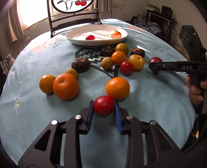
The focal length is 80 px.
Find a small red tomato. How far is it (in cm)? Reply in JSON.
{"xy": [103, 105], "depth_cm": 10.2}
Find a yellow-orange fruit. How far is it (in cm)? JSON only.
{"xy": [46, 83], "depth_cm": 11.9}
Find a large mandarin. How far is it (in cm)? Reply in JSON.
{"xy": [65, 86], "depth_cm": 11.1}
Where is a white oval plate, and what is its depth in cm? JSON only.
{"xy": [77, 34], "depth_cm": 31.4}
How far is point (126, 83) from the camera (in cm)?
11.9
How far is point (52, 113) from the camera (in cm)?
11.1
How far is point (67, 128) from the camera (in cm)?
5.8
